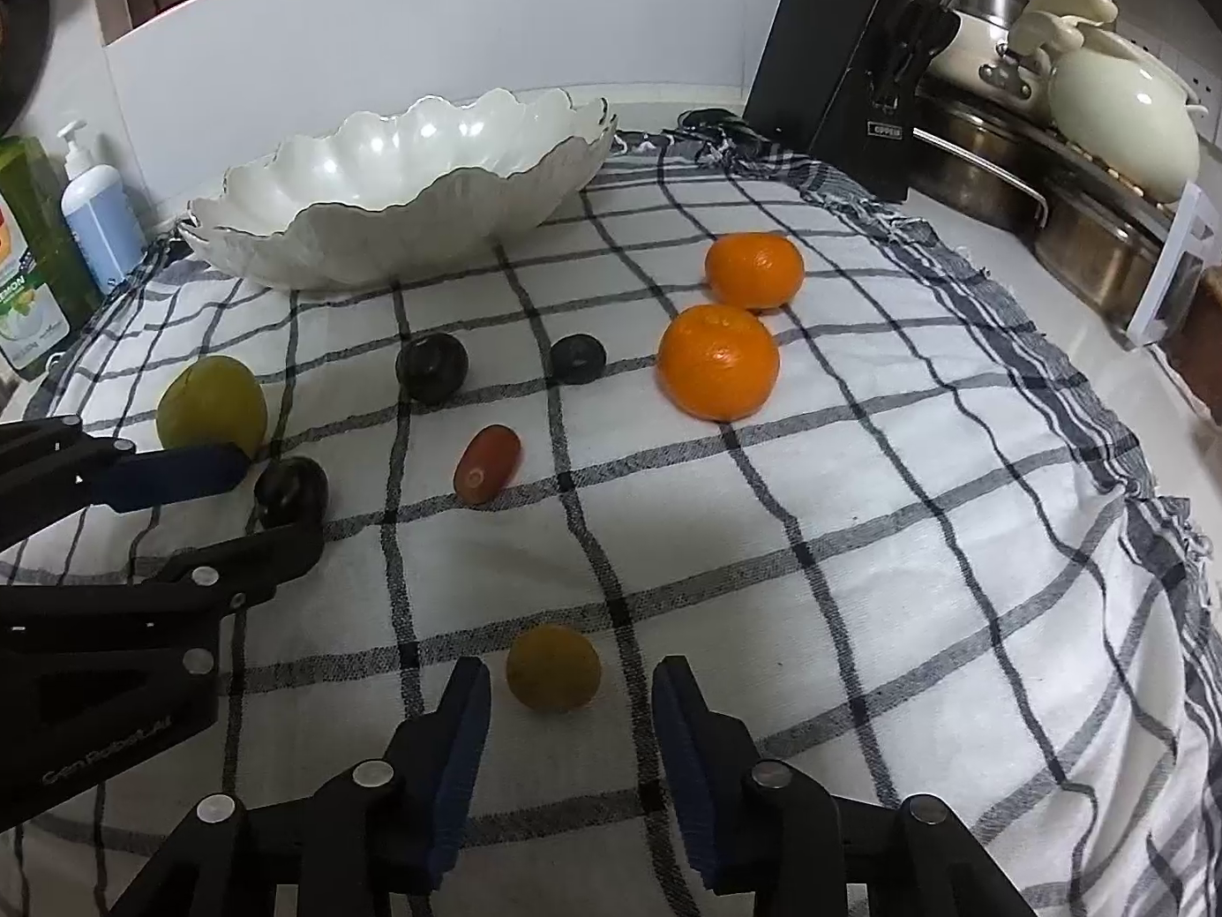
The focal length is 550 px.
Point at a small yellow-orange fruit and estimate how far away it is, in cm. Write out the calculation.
Pixel: (552, 669)
Opposite edges: (505, 668), (602, 668)
Span in pixels = 602 - 505 = 97 px
Real span ≈ 2.3 cm
Depth = focal length · real span / span in pixels = 550 · 2.3 / 97 = 13.0 cm
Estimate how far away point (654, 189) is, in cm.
33.8
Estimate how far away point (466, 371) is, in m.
0.202
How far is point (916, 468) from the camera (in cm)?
17.6
